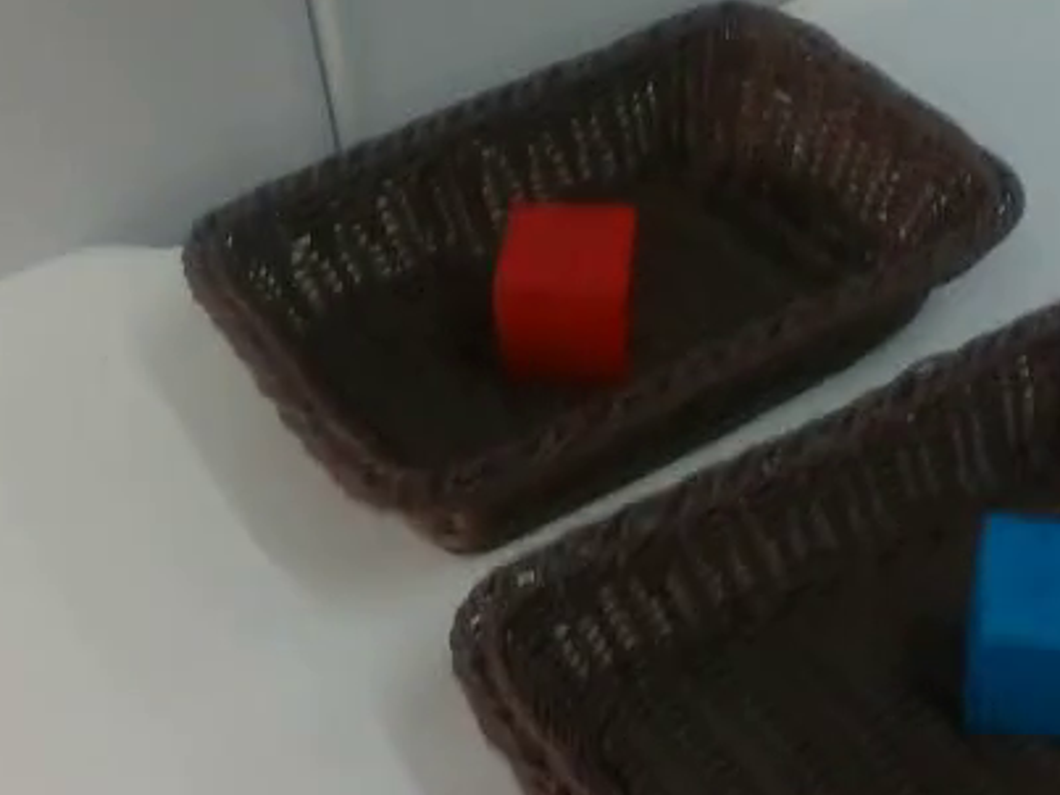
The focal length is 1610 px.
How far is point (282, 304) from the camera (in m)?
0.654
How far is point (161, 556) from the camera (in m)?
0.611
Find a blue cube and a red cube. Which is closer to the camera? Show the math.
Blue cube: pixel (1058, 625), depth: about 48.6 cm
Red cube: pixel (564, 290), depth: about 59.5 cm
Depths: 48.6 < 59.5
Answer: blue cube
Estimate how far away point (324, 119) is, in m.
0.759
